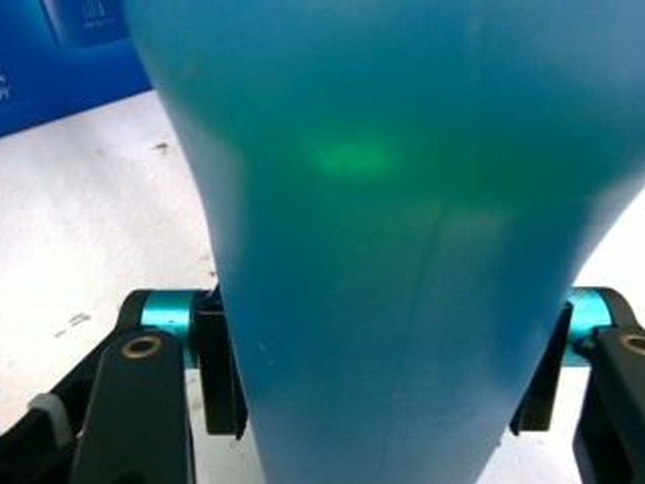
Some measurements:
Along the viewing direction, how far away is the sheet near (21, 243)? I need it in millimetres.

Looks like 234 mm.

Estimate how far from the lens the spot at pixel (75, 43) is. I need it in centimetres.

Somewhere near 31.1 cm.

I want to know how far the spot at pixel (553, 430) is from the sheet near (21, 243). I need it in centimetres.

They're about 27.0 cm apart.

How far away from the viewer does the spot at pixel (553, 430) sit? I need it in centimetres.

It's about 16.6 cm away.

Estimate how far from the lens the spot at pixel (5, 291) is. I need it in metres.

Looks like 0.210 m.

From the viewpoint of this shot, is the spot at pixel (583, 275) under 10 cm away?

no

